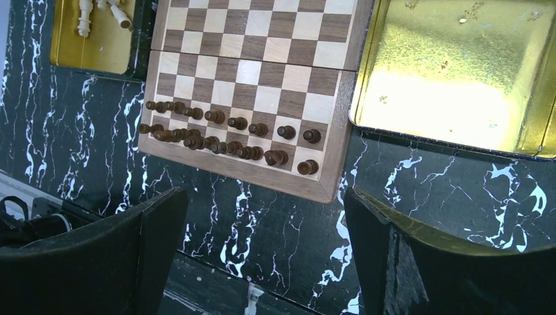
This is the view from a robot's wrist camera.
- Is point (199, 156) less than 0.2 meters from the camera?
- No
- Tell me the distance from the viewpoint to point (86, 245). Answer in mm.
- 72 millimeters
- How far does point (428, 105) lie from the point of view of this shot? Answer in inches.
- 11.3 inches
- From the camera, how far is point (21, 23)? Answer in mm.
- 543 millimeters
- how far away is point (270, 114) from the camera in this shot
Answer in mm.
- 330 millimeters
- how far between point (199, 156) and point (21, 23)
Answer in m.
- 0.502 meters
